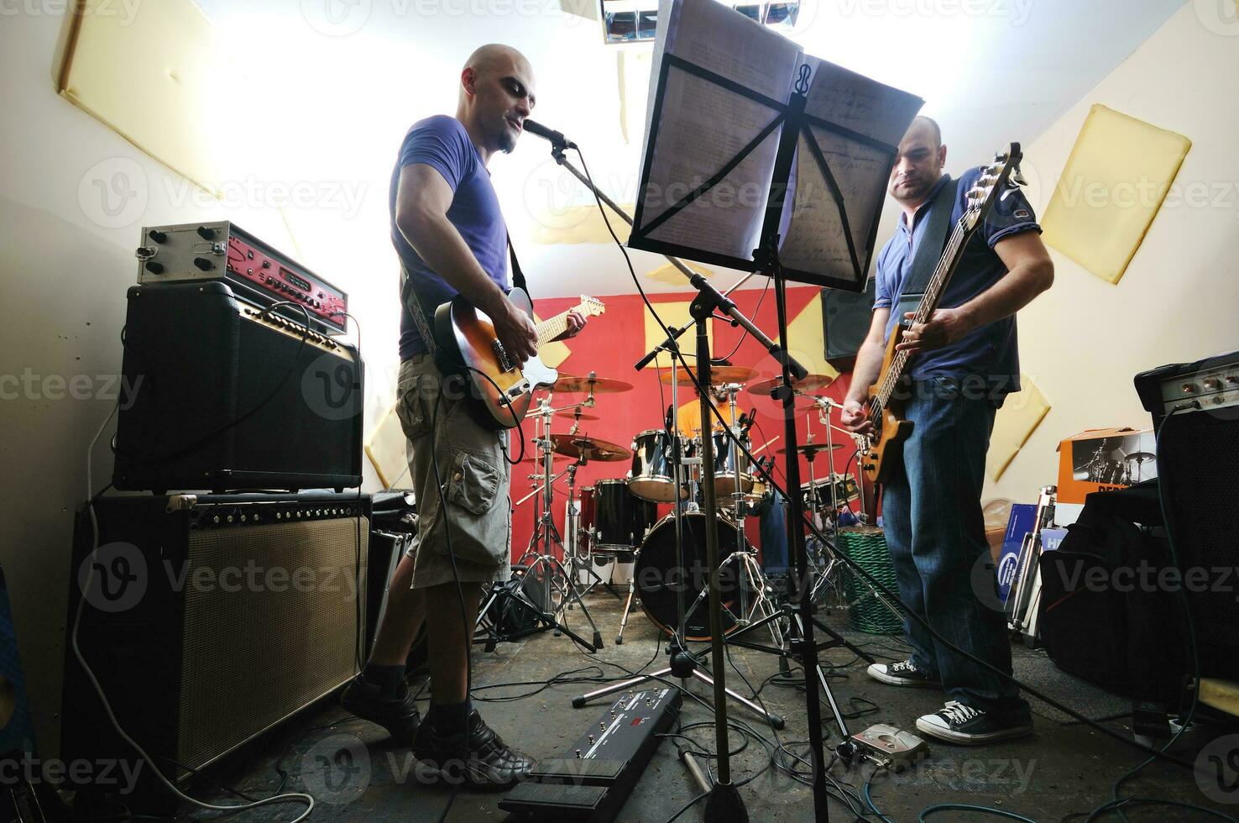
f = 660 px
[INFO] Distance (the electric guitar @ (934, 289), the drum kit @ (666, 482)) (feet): 5
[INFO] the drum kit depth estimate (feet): 10
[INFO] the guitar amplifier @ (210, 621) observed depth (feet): 4
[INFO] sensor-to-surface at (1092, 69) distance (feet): 9
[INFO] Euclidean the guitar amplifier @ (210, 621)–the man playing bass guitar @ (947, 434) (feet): 6
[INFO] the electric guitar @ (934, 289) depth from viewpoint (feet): 5
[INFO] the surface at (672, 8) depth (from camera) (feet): 4
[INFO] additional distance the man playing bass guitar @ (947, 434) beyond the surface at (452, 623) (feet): 1
